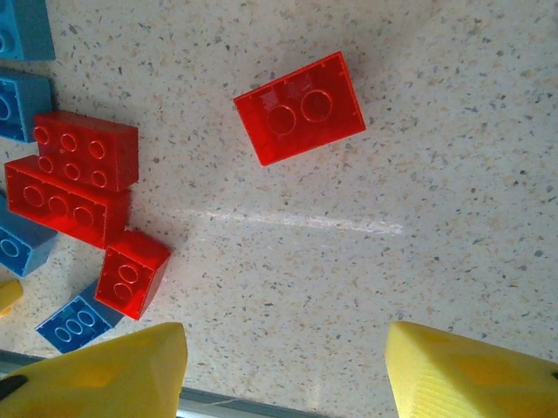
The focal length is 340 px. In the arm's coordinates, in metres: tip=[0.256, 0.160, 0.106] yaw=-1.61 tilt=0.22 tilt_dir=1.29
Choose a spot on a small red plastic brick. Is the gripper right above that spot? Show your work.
Small red plastic brick: pixel (85, 150)
Spot straight below the gripper: (323, 206)
Gap right in the image ≈ -0.120 m
Gap up in the image ≈ 0.030 m
Image right, in the arm's axes = (cos(yaw), sin(yaw)) = (cos(-1.61), sin(-1.61)) = (-0.039, -0.999)
Image up, in the arm's axes = (-sin(yaw), cos(yaw)) = (0.999, -0.039)
Move = gap right × image right + gap up × image up = -0.120 × (-0.039, -0.999) + 0.030 × (0.999, -0.039) = (0.035, 0.119) m
Target = tip + move = (0.256, 0.160) + (0.035, 0.119) = (0.291, 0.279) m
Distance to move = √(0.035² + 0.119²) = 0.124 m
Lined up (within 0.02 m)? 0.124 ≥ 0.02, so no
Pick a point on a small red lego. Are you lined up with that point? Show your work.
Small red lego: pixel (305, 111)
Spot straight below the gripper: (323, 206)
Gap right in the image ≈ -0.007 m
Gap up in the image ≈ 0.052 m
Image right, in the arm's axes = (cos(yaw), sin(yaw)) = (cos(-1.61), sin(-1.61)) = (-0.039, -0.999)
Image up, in the arm's axes = (-sin(yaw), cos(yaw)) = (0.999, -0.039)
Move = gap right × image right + gap up × image up = -0.007 × (-0.039, -0.999) + 0.052 × (0.999, -0.039) = (0.052, 0.005) m
Target = tip + move = (0.256, 0.160) + (0.052, 0.005) = (0.308, 0.165) m
Distance to move = √(0.052² + 0.005²) = 0.052 m
Lined up (within 0.02 m)? 0.052 ≥ 0.02, so no
